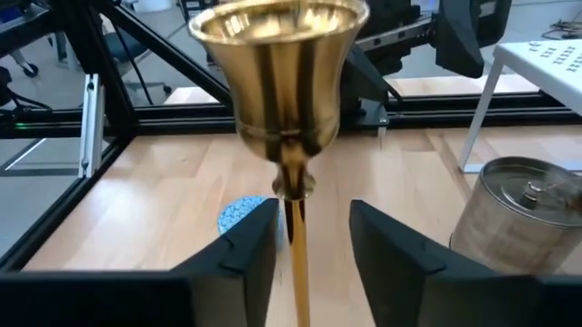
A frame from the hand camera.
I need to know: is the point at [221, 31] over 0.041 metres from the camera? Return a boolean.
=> true
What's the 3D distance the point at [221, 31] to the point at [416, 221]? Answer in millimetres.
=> 300 millimetres
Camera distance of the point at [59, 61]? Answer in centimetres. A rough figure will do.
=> 235 centimetres
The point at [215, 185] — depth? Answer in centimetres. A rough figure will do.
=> 38 centimetres
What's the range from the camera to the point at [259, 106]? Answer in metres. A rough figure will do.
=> 0.06 metres
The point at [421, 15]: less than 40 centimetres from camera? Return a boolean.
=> true
